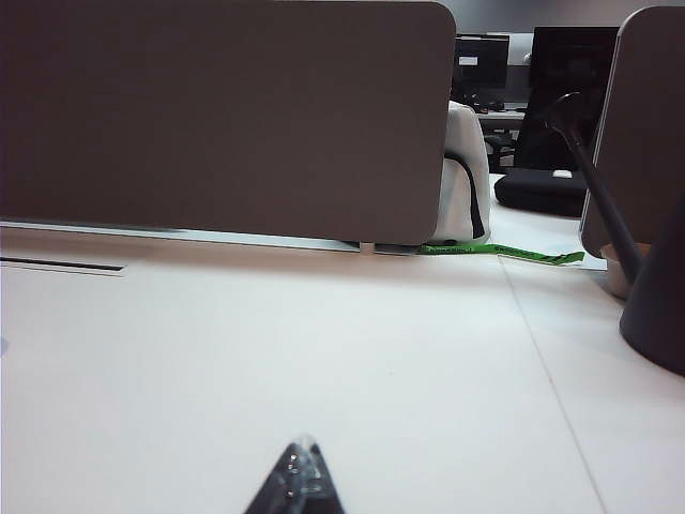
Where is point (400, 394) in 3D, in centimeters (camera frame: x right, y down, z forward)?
(4.5, 11.9, 41.7)

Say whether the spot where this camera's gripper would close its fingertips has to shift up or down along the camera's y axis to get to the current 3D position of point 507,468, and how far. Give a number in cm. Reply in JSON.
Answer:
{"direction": "down", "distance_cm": 11.2}

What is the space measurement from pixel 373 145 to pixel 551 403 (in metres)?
0.40

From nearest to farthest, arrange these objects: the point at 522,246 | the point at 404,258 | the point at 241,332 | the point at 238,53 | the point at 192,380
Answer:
the point at 192,380 < the point at 241,332 < the point at 238,53 < the point at 404,258 < the point at 522,246

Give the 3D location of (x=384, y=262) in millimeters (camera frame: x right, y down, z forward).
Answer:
(53, 11, 710)

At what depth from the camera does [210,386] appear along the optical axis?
1.388 feet

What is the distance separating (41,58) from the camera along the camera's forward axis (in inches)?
27.04

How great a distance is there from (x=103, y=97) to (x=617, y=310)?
73.8 centimetres

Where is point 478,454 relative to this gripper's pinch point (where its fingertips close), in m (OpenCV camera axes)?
(0.103, 0.107, 0.259)

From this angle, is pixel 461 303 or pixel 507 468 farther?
pixel 461 303

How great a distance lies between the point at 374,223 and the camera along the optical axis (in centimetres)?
71.6

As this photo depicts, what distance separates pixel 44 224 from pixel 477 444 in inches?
30.94

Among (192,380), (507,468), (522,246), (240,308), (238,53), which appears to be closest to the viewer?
(507,468)

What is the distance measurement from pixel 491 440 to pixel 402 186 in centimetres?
40.1

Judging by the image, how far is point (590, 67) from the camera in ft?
9.73

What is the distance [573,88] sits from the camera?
3.04m

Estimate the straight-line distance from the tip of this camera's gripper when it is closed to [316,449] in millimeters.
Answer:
279

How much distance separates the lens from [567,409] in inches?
15.96

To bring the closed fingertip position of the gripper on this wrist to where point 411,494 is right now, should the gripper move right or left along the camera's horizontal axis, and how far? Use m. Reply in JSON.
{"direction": "right", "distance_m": 0.050}

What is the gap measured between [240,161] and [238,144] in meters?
0.02

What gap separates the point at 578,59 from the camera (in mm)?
2996

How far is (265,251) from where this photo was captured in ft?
2.43

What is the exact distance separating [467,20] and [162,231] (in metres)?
4.50

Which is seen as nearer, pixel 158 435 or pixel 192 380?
pixel 158 435

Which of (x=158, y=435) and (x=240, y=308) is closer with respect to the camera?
(x=158, y=435)

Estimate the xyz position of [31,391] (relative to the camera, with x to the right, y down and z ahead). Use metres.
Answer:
(-0.266, 0.114, 0.409)

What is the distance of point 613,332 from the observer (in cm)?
53.2
